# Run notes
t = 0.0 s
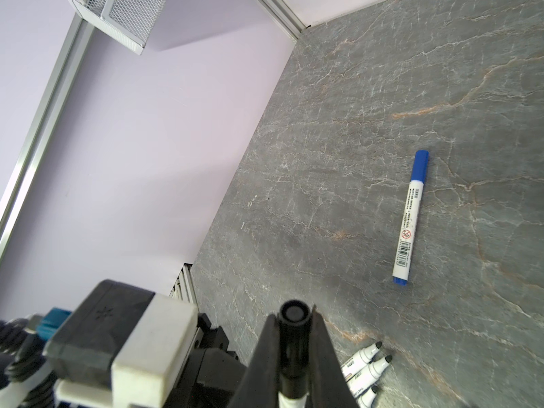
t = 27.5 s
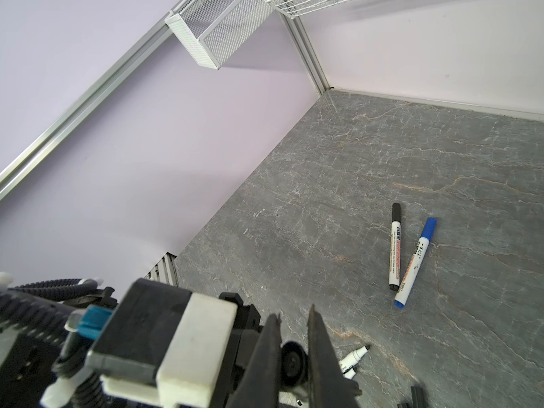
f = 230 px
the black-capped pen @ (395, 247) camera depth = 34.8 cm
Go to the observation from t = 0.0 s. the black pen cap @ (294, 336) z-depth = 8.1 cm
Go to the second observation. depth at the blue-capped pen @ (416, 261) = 32.0 cm
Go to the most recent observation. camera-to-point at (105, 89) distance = 51.3 cm
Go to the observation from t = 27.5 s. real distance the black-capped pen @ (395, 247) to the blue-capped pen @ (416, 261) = 3.5 cm
